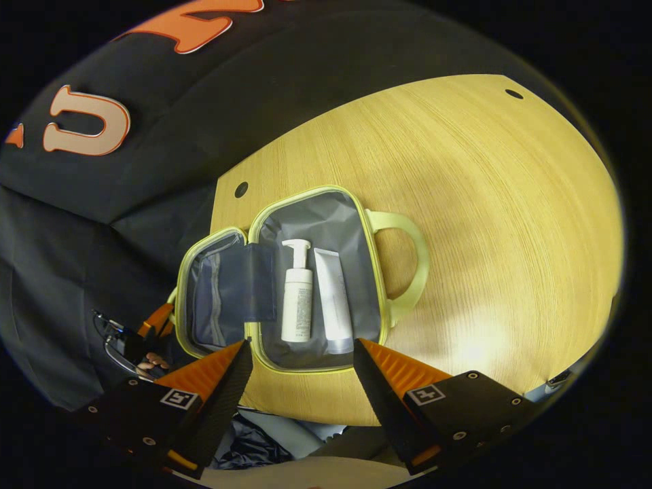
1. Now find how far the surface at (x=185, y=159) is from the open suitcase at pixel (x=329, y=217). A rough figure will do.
~40 centimeters
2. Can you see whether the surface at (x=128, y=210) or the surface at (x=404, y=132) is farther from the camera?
The surface at (x=128, y=210)
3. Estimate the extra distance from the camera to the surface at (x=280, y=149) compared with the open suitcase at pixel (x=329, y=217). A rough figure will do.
~15 centimeters
